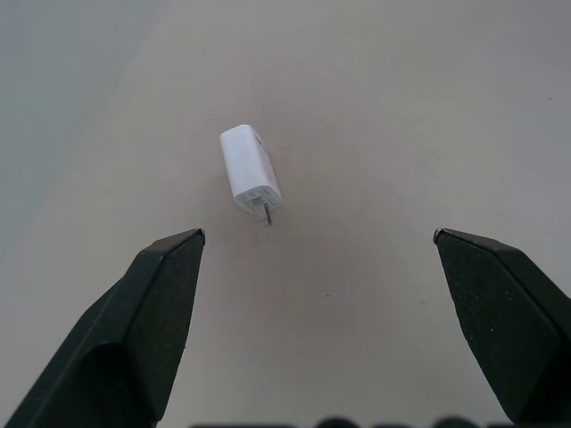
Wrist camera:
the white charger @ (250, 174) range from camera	18.1 cm
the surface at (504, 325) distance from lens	7.1 cm
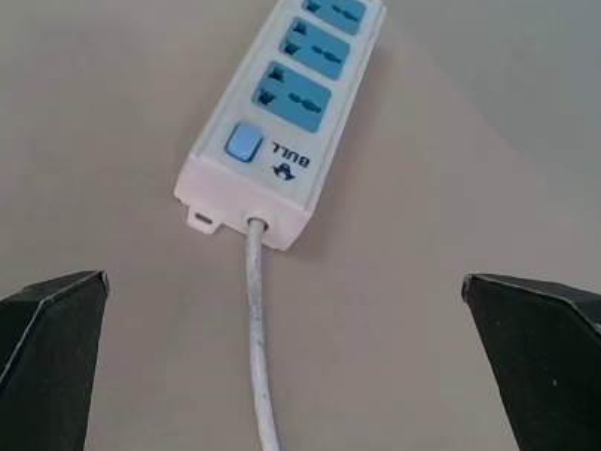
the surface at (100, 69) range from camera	28.0 cm
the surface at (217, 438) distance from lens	21.5 cm
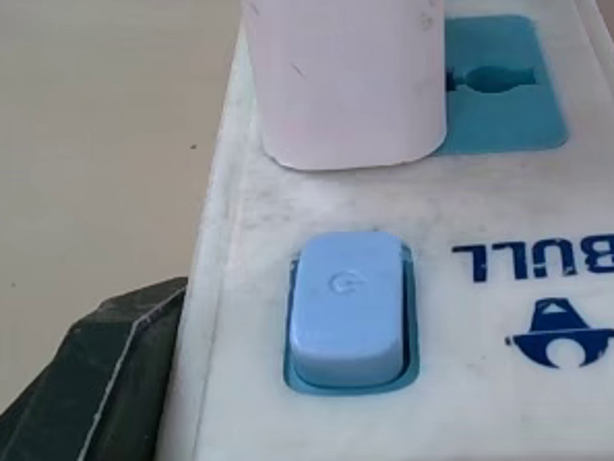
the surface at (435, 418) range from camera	7.2 cm
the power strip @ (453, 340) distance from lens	7.8 cm
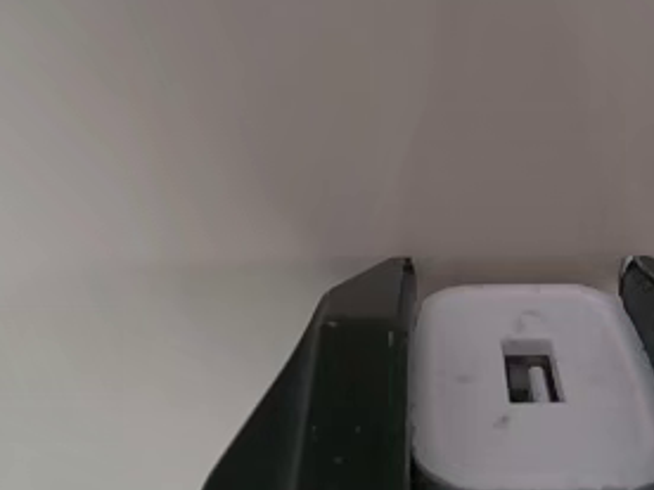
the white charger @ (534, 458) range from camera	7.5 cm
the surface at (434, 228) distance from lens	10.0 cm
